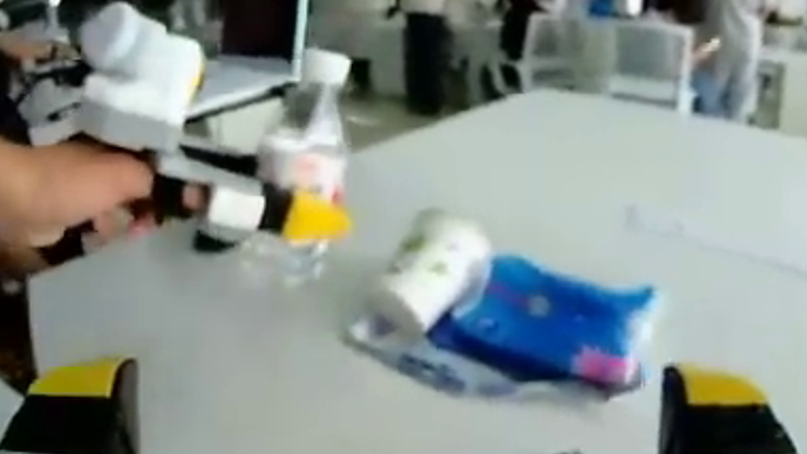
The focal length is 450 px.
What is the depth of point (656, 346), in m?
0.28
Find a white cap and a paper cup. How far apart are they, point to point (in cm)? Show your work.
White cap: at (324, 67), depth ≈ 28.9 cm
Paper cup: at (439, 273), depth ≈ 31.6 cm
Gap across the image ≈ 16.2 cm
Depth gap = 31.6 - 28.9 = 2.7 cm
Distance = √(gap across the image² + depth gap²) = √(16.2² + 2.7²) = 16.4 cm
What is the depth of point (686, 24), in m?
1.94
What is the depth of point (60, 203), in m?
0.20
